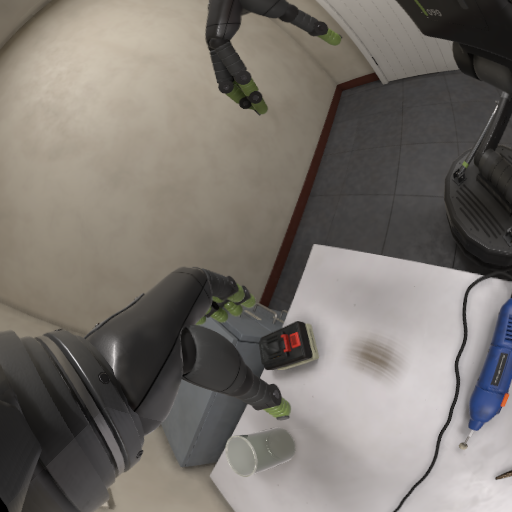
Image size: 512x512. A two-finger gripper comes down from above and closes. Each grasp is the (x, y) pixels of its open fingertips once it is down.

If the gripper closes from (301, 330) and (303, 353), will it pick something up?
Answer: No

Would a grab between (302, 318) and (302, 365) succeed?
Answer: Yes

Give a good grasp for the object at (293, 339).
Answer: [[283, 325], [291, 369]]

